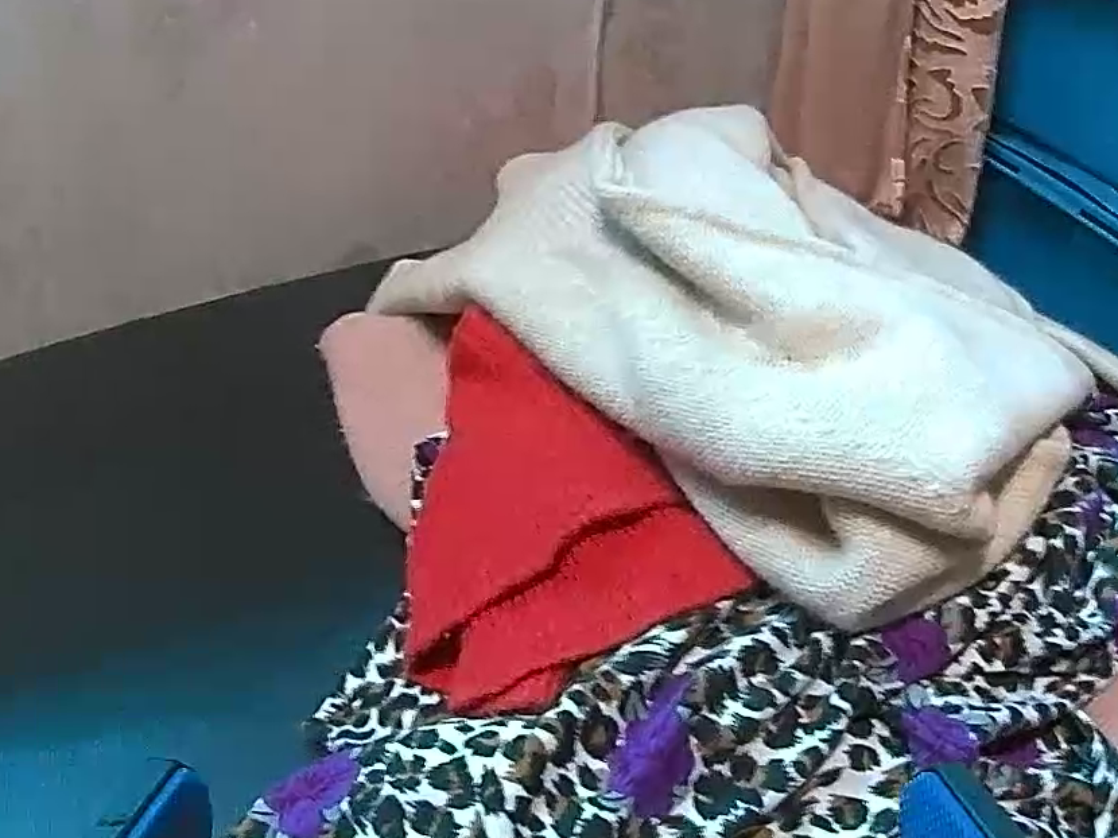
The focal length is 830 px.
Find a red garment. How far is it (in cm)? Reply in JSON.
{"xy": [556, 539], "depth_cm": 25.4}
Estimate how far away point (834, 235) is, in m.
0.333
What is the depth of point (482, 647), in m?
0.250
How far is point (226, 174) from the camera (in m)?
0.496
